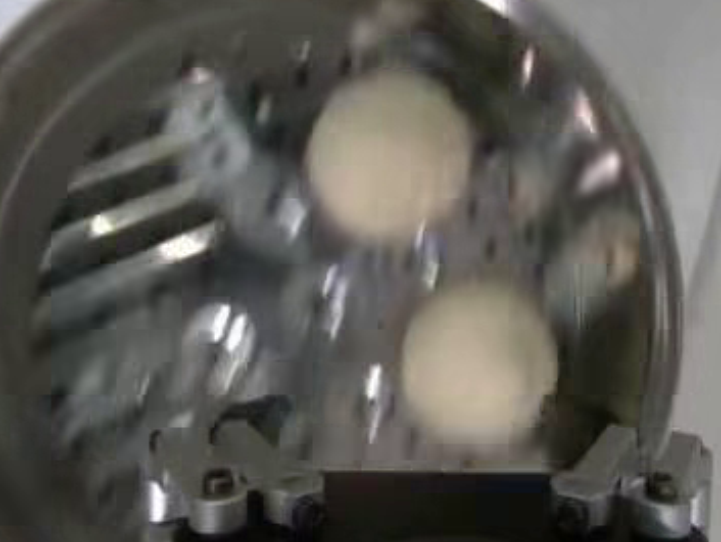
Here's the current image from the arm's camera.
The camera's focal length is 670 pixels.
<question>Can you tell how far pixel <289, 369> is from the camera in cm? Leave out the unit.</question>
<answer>31.5</answer>
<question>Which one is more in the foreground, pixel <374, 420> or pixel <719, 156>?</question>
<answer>pixel <374, 420></answer>
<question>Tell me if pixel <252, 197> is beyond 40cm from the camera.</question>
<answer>no</answer>
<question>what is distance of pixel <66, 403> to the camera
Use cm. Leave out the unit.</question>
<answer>29.3</answer>
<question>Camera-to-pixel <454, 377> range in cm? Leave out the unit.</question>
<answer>29.7</answer>
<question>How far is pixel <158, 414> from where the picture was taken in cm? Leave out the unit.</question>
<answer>30.0</answer>
